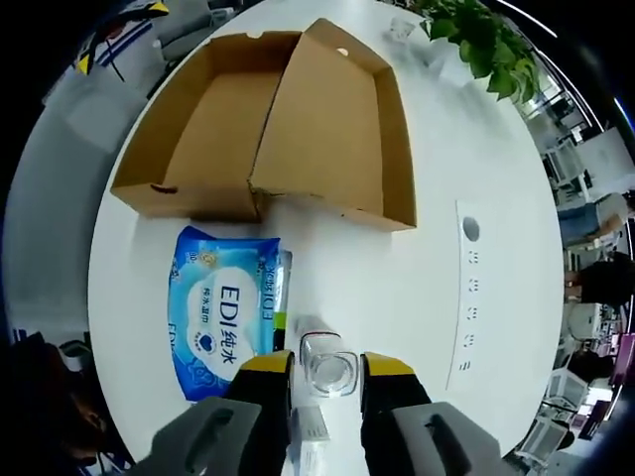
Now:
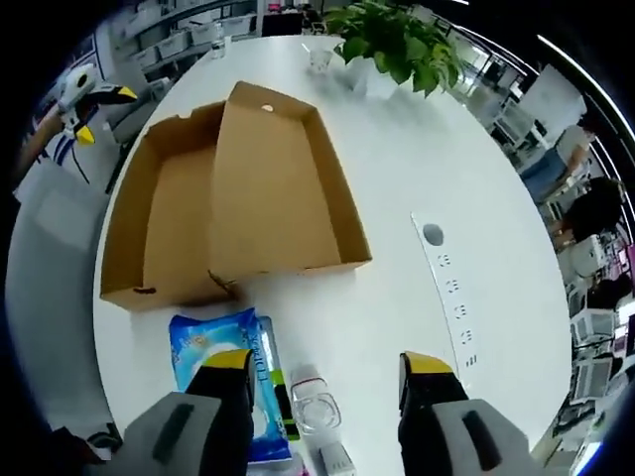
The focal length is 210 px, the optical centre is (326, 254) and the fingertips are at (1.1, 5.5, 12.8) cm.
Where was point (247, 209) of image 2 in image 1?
[305, 133]
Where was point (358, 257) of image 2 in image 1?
[403, 219]
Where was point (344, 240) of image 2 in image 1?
[392, 198]
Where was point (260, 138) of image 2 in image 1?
[331, 74]
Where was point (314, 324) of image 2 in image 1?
[337, 274]
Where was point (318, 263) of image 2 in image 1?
[368, 208]
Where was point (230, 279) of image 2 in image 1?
[275, 191]
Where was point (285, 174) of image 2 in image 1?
[349, 115]
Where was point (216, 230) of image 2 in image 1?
[267, 143]
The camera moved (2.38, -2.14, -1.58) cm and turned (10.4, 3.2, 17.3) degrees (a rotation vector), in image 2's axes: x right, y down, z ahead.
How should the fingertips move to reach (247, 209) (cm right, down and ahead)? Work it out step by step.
Match in image 1: (305, 133)
Lens distortion: noticeable, but triangulation still works here
Without the rotation = (305, 133) rotated by (-10.4, -3.2, -17.3) degrees = (268, 190)
Parallax in x = 268 - 247 = 21 px
Pixels from centre = 268 - 326 = -58 px
Depth = (focal length · move right - pixels from centre · move ahead) / parallax = (210 · 2.38 - (-58) · (-1.58)) / 21 = (499.8 - 91.64) / 21 = 408.16 / 21 = 19.4 cm
Right of the camera ≈ -7.8 cm
Down from the camera ≈ -4.5 cm
Offset = (right, down, depth) - fingertips = (-7.8, -4.5, 19.4) - (1.1, 5.5, 12.8) = (-8.9, -10.0, 6.6) cm
If I closed now, would that point be between the fingertips? no
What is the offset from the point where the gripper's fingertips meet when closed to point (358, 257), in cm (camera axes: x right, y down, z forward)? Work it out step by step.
Match in image 1: (403, 219)
Lens distortion: too large to triangulate
Depth ≈ 23.6 cm
Right of the camera = (x - centre x) · depth / focal length = (358 - 326) · 23.6 / 210 = 3.6 cm
Down from the camera = (y - centre y) · depth / focal length = (257 - 254) · 23.6 / 210 = 0.3 cm
Offset = (right, down, depth) - fingertips = (3.6, 0.3, 23.6) - (1.1, 5.5, 12.8) = (2.5, -5.2, 10.8) cm
If I closed now, would that point be between the fingertips? no
